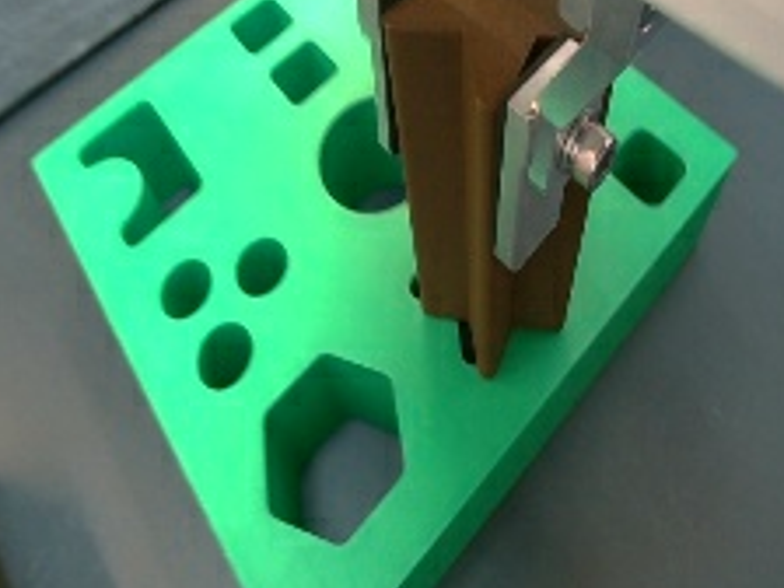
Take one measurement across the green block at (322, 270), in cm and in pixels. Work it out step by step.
Real size ≈ 23.8 cm
Endpoints: (106, 103), (541, 439)
Size in pixels = √((541 − 106)² + (439 − 103)²) = 550 px
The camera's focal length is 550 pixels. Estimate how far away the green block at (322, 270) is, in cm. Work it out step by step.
Depth = focal length × real size / size in pixels = 550 × 23.8 / 550 = 23.8 cm
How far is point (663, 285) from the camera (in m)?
0.252
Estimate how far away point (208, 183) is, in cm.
24.3
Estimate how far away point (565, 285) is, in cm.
18.1
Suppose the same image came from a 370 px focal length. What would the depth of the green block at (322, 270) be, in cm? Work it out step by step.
Depth = focal length × real size / size in pixels = 370 × 23.8 / 550 = 16.0 cm
